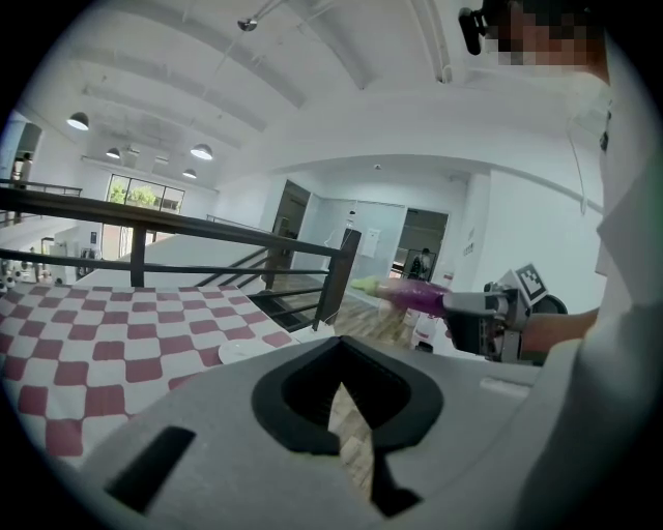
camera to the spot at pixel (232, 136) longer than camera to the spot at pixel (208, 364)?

Yes.

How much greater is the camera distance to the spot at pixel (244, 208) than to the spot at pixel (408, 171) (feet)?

1.9 feet.

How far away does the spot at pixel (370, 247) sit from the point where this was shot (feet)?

11.9 feet.

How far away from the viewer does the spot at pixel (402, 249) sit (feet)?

12.1 feet.

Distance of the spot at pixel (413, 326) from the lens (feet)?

9.0 feet.

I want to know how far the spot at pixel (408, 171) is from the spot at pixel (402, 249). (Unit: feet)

6.1 feet.

